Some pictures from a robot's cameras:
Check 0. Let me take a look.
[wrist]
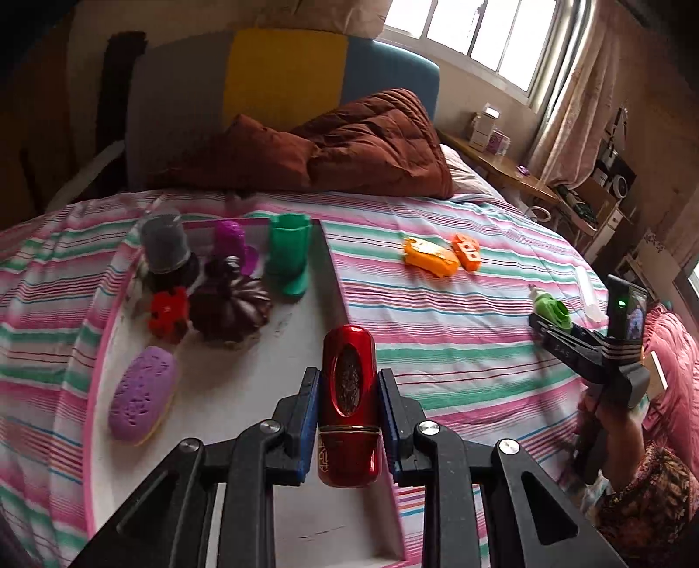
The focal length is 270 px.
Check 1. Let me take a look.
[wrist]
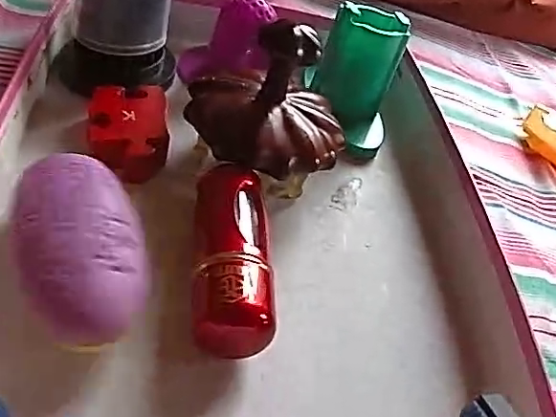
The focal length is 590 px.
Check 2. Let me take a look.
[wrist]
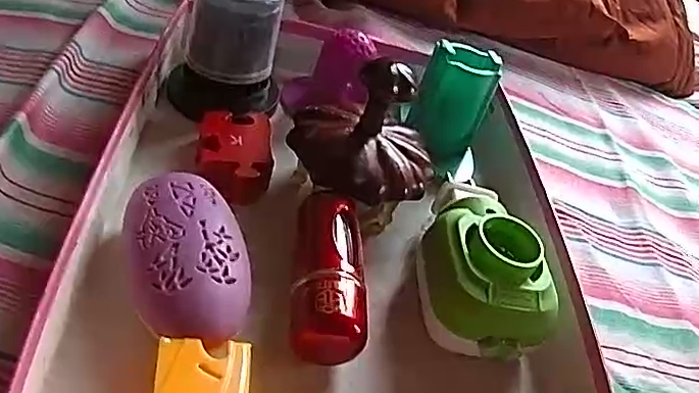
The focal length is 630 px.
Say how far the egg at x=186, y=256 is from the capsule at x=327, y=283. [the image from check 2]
5.0 cm

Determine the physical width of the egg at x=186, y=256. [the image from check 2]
4.0 cm

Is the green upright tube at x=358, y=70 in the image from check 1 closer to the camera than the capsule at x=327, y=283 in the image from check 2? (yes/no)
No

